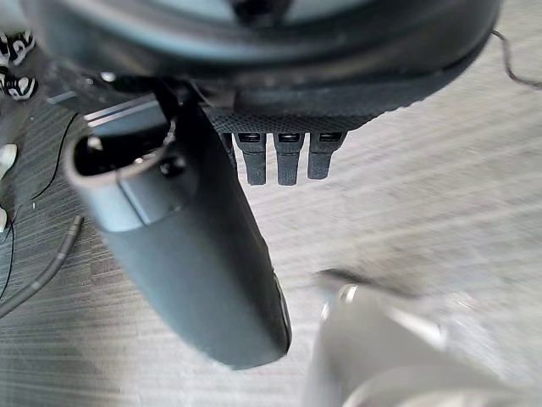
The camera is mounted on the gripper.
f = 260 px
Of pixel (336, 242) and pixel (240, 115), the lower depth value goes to pixel (240, 115).
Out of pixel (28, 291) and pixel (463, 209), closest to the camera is pixel (463, 209).
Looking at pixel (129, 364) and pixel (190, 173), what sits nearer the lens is pixel (190, 173).
